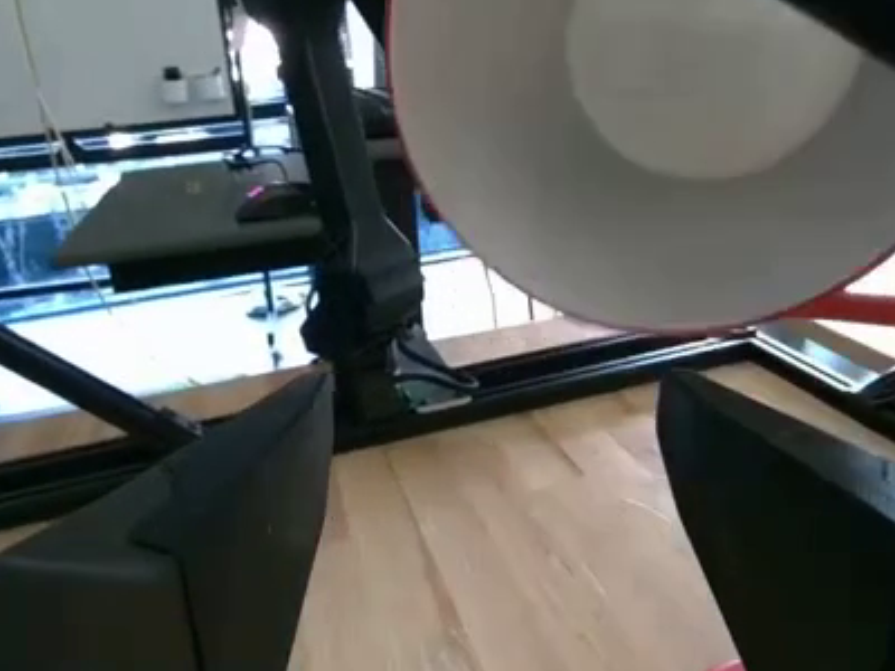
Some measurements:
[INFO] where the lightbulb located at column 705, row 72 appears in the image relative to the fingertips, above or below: Above.
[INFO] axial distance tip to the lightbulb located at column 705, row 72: 79 mm.
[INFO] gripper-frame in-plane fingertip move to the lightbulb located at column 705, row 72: 53 mm to the right / 41 mm up.
